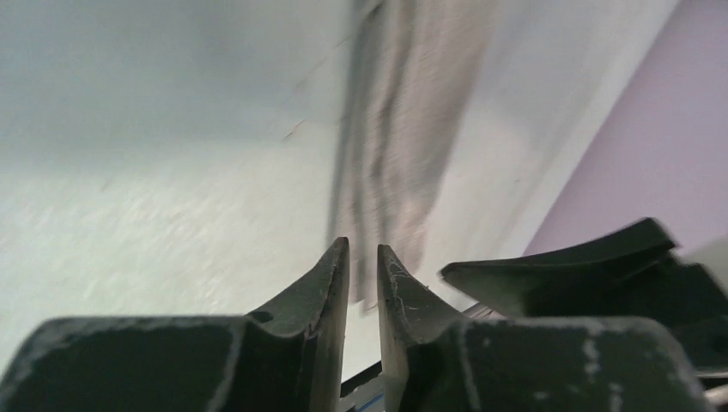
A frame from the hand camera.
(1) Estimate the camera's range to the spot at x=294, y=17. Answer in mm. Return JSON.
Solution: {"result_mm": 138}
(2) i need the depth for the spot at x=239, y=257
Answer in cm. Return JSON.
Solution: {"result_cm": 18.1}
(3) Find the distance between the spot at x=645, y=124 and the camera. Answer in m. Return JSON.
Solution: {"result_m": 0.720}
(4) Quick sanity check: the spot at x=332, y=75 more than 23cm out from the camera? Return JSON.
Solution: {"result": false}
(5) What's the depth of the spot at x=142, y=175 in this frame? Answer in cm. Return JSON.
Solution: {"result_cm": 12.7}
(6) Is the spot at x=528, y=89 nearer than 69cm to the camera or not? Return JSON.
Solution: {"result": true}
